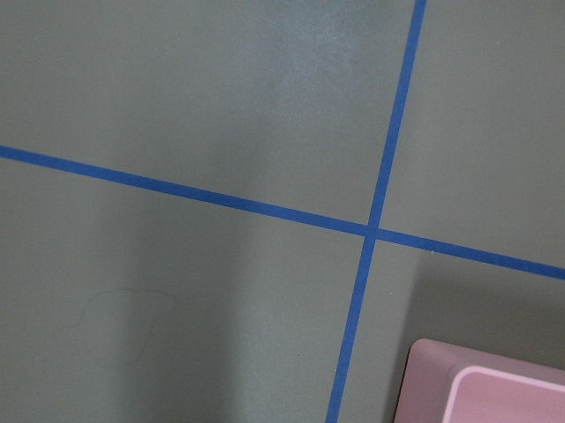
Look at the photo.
Please tell me the depth of the spot at x=225, y=256 as seen from the camera. I need it in cm. Number only.
Answer:
35.3
Estimate the distance between the camera and the spot at x=56, y=57. I need it in cm. Number only.
Answer:
35.5
Depth of the spot at x=497, y=315 from the viewer in cm? Number only.
Answer:
35.7
Find the distance between the spot at x=394, y=321 and the camera. I need it in cm. Number only.
Answer:
35.4
Not the pixel distance, the real one: how far is the spot at x=225, y=256 from the spot at x=56, y=57 in cm? Number only.
Answer:
22.8
Compute the depth of the spot at x=242, y=72 in camera coordinates. I need it in cm. Number only.
Answer:
35.9
